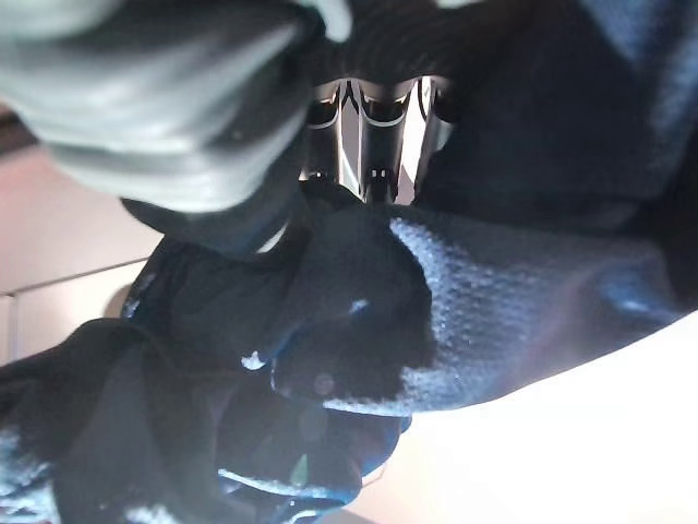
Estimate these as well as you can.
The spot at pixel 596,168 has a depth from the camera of 2.7 in.
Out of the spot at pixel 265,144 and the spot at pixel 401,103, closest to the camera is the spot at pixel 265,144.
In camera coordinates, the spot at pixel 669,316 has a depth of 2.7 in.
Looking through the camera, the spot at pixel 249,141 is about 2.5 in away.
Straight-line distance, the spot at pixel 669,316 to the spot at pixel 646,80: 1.8 in.
